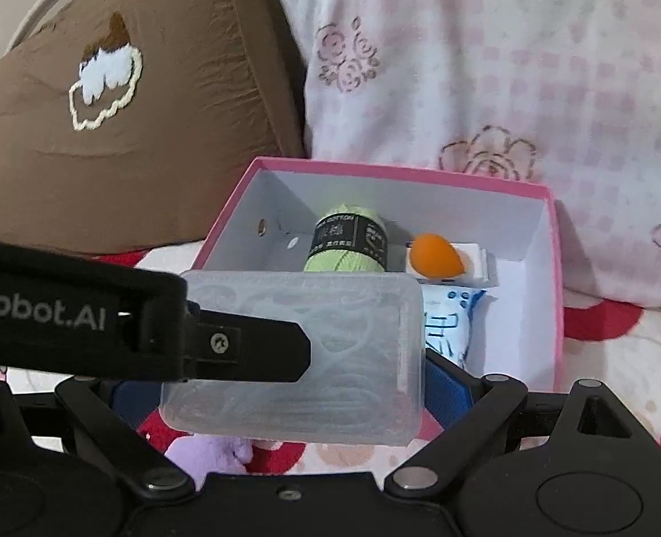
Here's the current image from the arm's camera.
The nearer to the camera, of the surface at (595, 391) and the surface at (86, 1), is the surface at (595, 391).
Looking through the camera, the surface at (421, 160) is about 39.1 centimeters away.
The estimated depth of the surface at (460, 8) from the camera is 29.8 centimeters.
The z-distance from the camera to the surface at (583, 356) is 34.6 centimeters.
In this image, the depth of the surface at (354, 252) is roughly 37.0 centimeters.
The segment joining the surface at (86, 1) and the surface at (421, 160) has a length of 45.6 centimeters.
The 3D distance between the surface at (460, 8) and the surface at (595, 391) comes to 32.9 centimeters.
